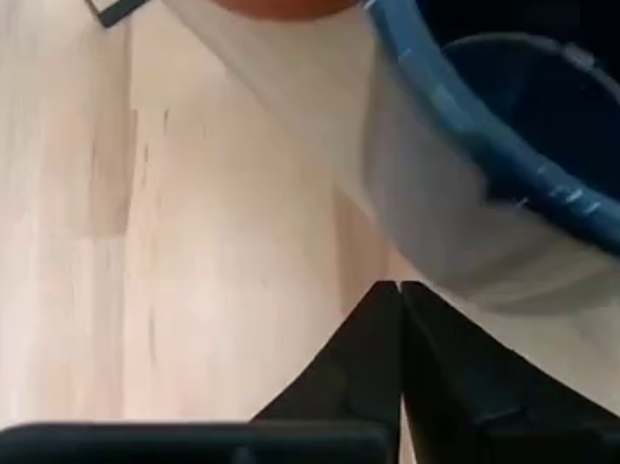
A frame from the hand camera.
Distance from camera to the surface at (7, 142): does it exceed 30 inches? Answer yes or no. No.
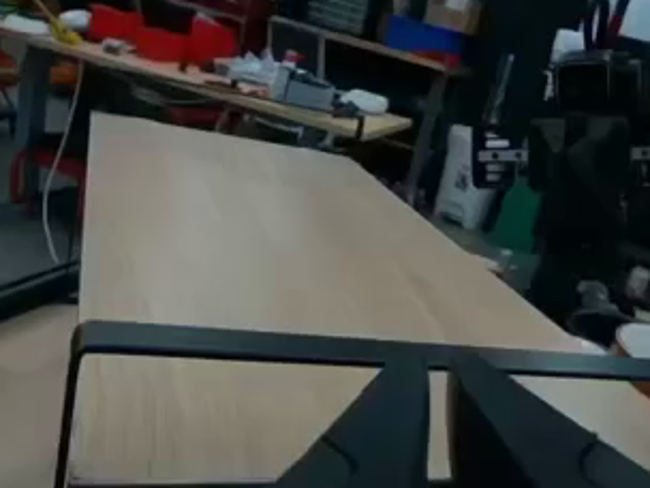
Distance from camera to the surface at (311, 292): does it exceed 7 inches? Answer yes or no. Yes.
